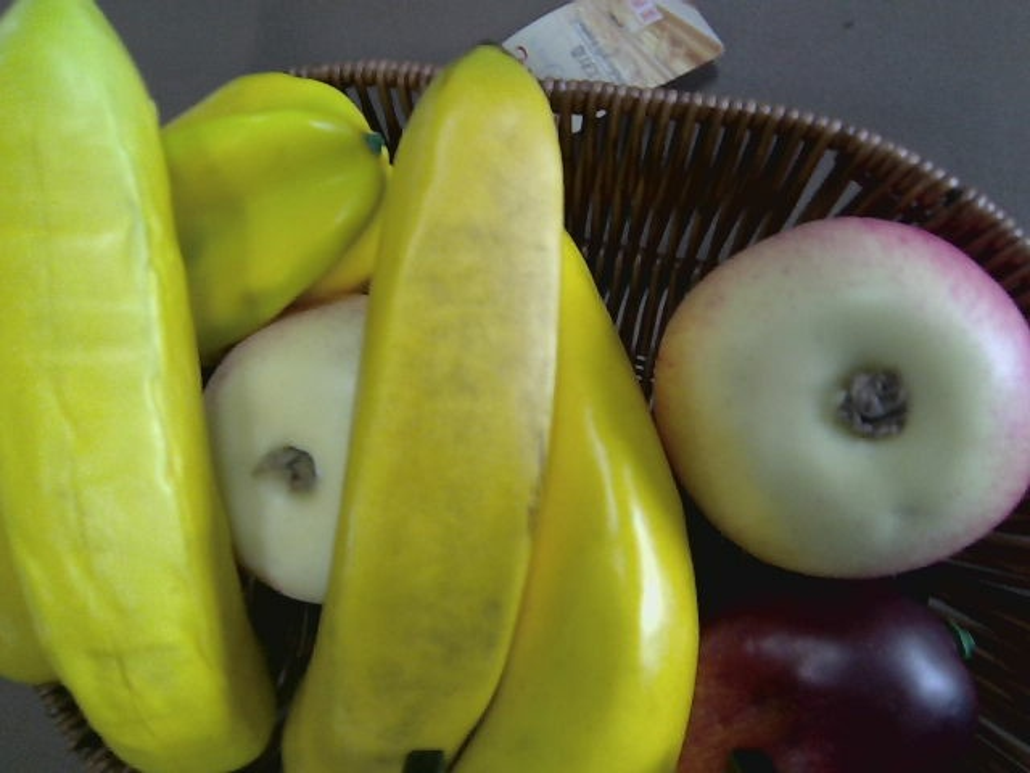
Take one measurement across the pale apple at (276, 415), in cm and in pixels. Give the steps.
True span ≈ 6.2 cm
Edge pixels: (256, 576), (290, 314)
Span in the image = √((290 − 256)² + (576 − 314)²) = 264 px
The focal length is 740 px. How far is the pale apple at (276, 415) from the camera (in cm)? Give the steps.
Depth = focal length × true span / span in the image = 740 × 6.2 / 264 = 17.4 cm
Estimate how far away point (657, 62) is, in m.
0.228
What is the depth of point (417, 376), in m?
0.129
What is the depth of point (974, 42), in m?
0.216
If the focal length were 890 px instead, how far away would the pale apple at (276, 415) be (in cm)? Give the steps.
Depth = focal length × true span / span in the image = 890 × 6.2 / 264 = 20.9 cm
